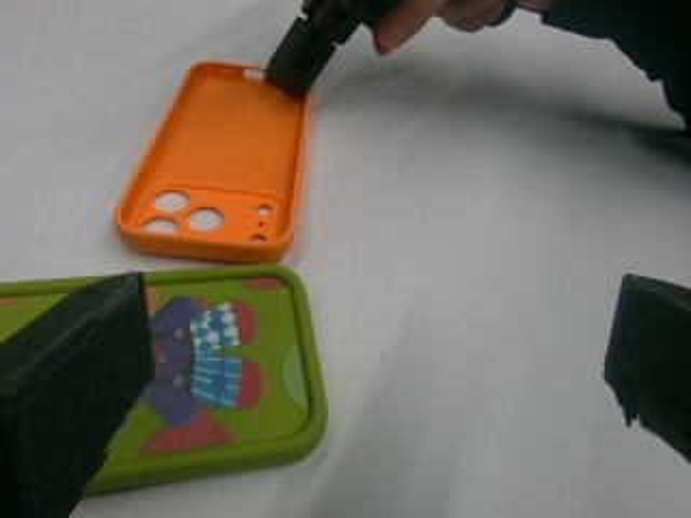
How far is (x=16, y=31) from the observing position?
30.2cm

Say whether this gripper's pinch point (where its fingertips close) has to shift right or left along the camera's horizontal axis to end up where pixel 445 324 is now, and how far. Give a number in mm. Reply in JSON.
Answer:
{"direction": "right", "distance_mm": 34}

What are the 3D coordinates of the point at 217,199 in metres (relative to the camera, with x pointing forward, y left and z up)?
(0.222, 0.061, 0.028)

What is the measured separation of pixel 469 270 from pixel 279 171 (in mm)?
107

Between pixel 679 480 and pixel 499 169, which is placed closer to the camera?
pixel 679 480

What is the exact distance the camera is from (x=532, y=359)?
7.54 inches

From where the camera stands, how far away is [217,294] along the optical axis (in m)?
0.177

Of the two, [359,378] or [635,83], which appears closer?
[359,378]

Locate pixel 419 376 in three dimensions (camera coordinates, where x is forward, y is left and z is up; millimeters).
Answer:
(180, -28, -45)

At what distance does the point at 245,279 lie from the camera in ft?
0.602

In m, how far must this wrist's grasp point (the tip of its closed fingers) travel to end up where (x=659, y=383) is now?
0.059

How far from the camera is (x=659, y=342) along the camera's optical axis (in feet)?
0.250

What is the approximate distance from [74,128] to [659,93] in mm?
404

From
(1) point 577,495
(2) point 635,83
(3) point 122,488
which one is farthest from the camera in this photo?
(2) point 635,83

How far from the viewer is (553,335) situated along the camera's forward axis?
0.201 m

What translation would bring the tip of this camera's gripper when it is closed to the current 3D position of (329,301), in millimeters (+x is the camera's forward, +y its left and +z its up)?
(83, 14, -10)

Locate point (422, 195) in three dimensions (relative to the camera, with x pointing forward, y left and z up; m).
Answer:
(0.247, -0.040, 0.033)

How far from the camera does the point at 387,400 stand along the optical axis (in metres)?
0.172

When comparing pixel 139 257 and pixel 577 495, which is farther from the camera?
pixel 139 257

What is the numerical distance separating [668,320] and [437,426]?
108mm

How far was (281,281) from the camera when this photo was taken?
0.606 ft

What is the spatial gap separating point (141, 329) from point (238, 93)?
23.1cm

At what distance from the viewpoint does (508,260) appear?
226 mm

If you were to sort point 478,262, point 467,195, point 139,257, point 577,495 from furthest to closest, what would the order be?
point 467,195, point 478,262, point 139,257, point 577,495

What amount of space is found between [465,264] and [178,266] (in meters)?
0.129

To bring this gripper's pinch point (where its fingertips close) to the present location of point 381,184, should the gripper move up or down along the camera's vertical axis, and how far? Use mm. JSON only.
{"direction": "up", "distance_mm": 47}

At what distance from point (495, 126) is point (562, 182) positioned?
0.058m
